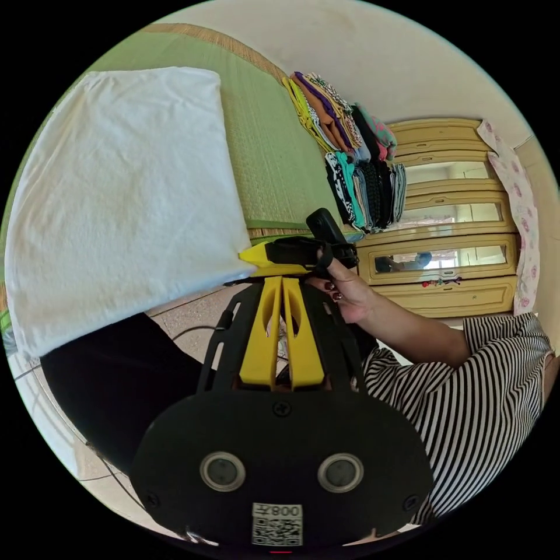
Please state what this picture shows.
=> The picture is a fisheye view from a black and yellow gripper device beside a piece of white fabric on a green mat, with stacks of folded clothing and wooden furniture in the background.
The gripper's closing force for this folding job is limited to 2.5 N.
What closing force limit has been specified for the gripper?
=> The specified closing force limit is 2.5 N.
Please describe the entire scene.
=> A white piece of fabric lies over a green woven mat, with a black and yellow gripper device in the foreground and another yellow gripper tip at the edge of the fabric. A person wearing a black and white striped garment has a hand near the devices. Stacks of folded, multicoloured clothing sit on the mat, and light wooden furniture with reflective panels stands against a pale wall.
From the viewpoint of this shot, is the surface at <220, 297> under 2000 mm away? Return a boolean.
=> True
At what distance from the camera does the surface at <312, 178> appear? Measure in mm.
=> 514
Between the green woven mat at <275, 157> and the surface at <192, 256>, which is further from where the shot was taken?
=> green woven mat at <275, 157>
